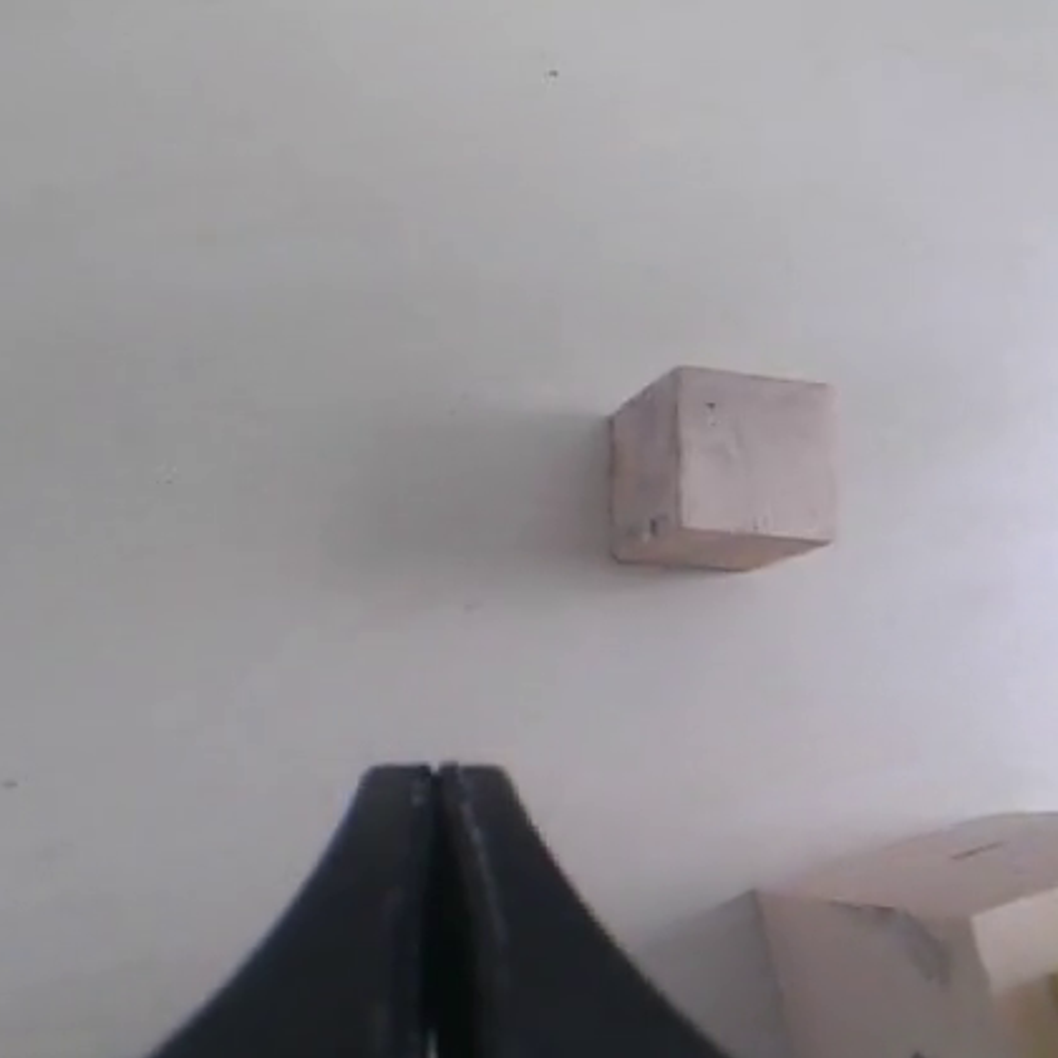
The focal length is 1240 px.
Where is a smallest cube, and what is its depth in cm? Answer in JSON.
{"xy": [721, 457], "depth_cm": 28.4}
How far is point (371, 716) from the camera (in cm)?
28.7
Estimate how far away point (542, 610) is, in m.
0.304
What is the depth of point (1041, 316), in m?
0.365
